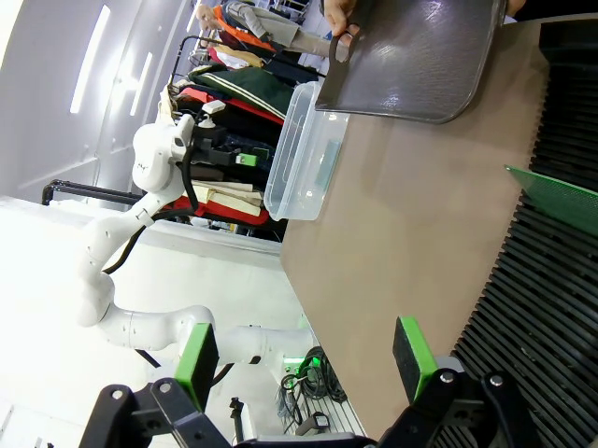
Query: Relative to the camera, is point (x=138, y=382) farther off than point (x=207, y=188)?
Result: Yes
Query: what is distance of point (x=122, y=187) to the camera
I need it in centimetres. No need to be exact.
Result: 513 centimeters
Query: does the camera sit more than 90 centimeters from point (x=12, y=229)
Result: Yes
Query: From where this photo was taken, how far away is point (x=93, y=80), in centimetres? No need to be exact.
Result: 289 centimeters
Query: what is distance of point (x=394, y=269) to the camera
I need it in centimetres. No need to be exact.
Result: 47 centimeters
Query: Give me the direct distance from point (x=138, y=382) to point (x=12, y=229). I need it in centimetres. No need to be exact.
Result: 137 centimeters
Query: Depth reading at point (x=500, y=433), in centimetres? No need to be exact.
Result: 7 centimeters
